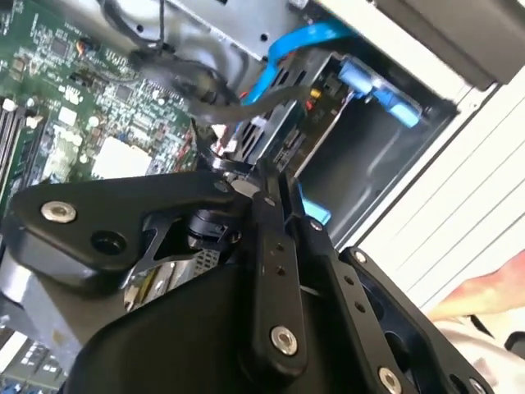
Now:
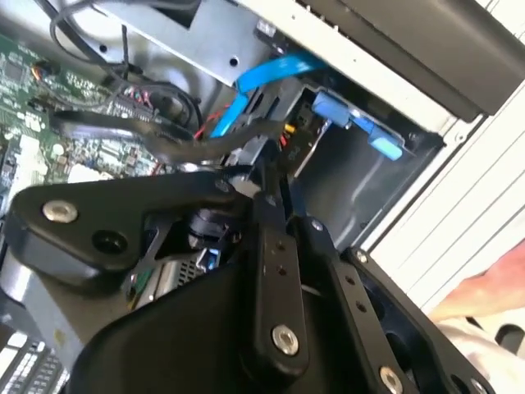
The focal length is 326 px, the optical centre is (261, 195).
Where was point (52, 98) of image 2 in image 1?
[91, 73]
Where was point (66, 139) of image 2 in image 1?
[101, 112]
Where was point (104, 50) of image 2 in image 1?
[141, 30]
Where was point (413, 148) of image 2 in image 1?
[429, 117]
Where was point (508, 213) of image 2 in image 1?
[522, 207]
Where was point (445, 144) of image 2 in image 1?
[459, 112]
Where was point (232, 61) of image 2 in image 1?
[263, 36]
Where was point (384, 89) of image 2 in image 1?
[404, 56]
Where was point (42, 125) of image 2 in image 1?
[80, 99]
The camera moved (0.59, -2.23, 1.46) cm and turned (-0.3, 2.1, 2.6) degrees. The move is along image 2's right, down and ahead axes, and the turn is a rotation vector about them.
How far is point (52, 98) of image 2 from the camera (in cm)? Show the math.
Same point in image 1: (91, 73)
Lens distortion: small
Without the rotation = (91, 73) rotated by (0.3, -2.1, -2.6) degrees = (70, 77)
Shift in y = 77 - 98 = -21 px
Pixels from centre = 77 - 195 = -118 px
Depth = (focal length * move down - pixels from centre * move ahead) / shift = (326 * (-2.23) - (-118) * 1.46) / (-21) = (-726.98 - (-172.28)) / (-21) = -554.7 / (-21) = 26.4 cm
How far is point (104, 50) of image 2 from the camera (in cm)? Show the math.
Same point in image 1: (141, 30)
Lens distortion: small
Without the rotation = (141, 30) rotated by (0.3, -2.1, -2.6) degrees = (119, 31)
Shift in y = 31 - 50 = -19 px
Pixels from centre = 31 - 195 = -164 px
Depth = (focal length * move down - pixels from centre * move ahead) / shift = (326 * (-2.23) - (-164) * 1.46) / (-19) = (-726.98 - (-239.44)) / (-19) = -487.54 / (-19) = 25.7 cm
